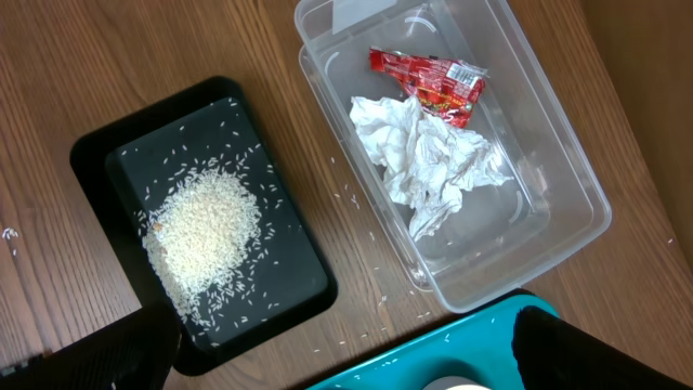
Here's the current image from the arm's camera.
**Question:** If the camera pans right, will the teal tray at pixel column 466, row 350 drift toward the middle of the frame?
**Answer:** yes

**Question:** If the camera turned away from the teal tray at pixel column 466, row 350 by mistake, from which edge of the view would the teal tray at pixel column 466, row 350 leave, left or right?
**Answer:** right

